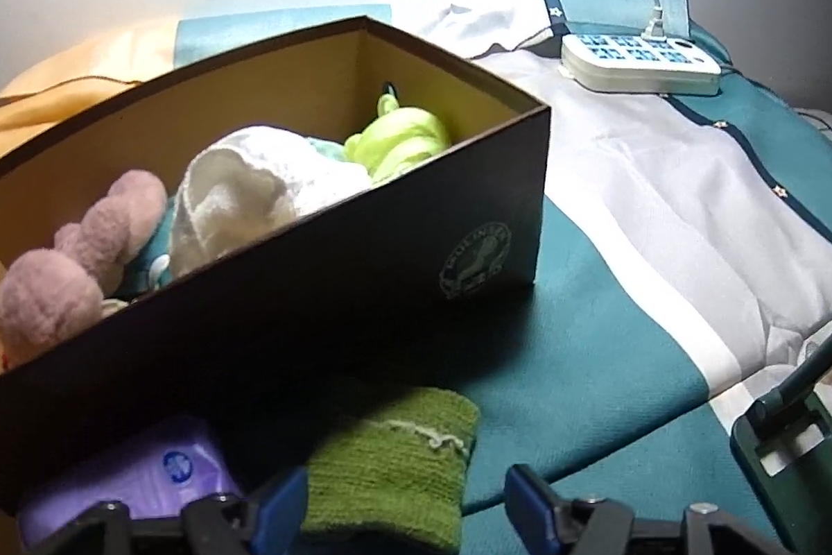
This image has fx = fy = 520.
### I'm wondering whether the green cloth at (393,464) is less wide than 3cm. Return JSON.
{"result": false}

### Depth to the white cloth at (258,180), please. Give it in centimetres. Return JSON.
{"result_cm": 20.5}

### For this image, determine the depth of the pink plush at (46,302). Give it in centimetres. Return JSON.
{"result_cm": 19.7}

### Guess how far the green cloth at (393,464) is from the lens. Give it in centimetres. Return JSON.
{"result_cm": 19.5}

